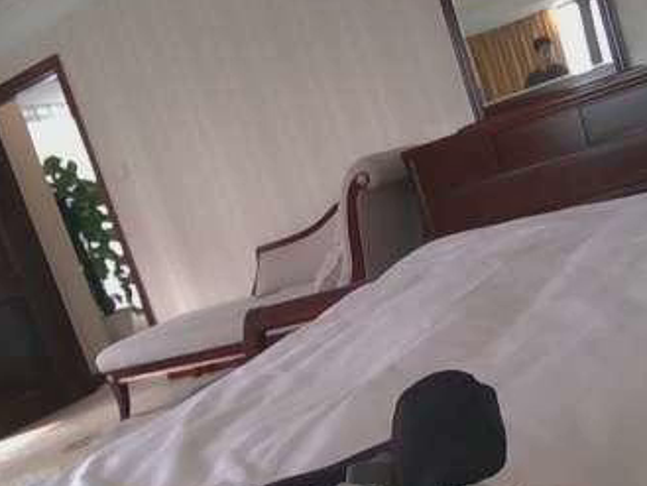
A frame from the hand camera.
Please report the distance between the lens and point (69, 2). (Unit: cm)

463 centimeters

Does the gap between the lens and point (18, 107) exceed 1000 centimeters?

no

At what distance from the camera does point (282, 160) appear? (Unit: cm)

417 centimeters

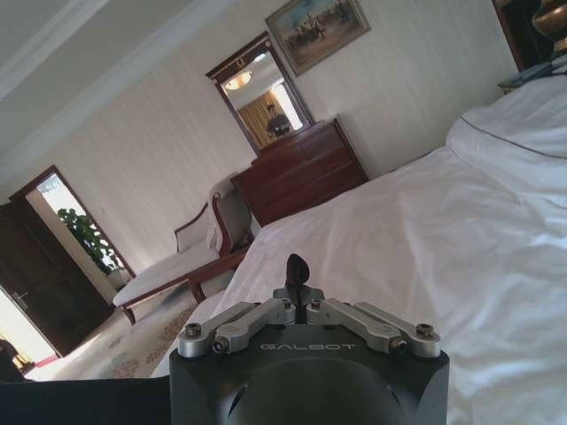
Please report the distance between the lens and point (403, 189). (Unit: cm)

134 centimeters

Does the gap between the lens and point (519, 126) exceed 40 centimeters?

yes

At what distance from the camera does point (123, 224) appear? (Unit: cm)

439 centimeters

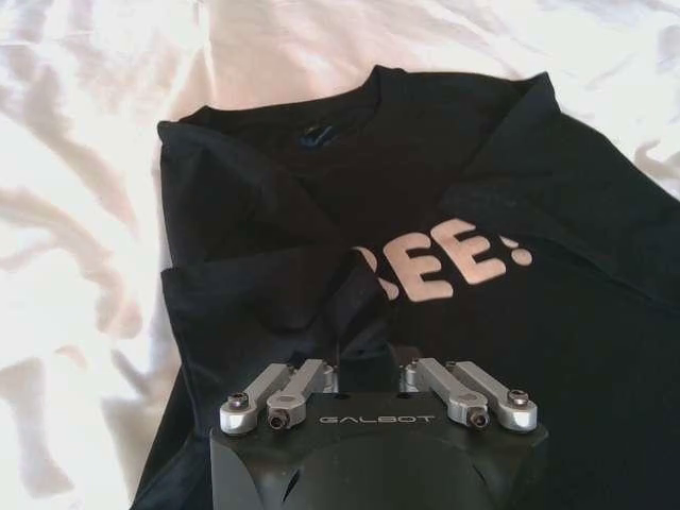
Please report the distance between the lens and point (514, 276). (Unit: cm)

27 centimeters

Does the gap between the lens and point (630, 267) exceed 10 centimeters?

yes

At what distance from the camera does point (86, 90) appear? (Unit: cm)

44 centimeters

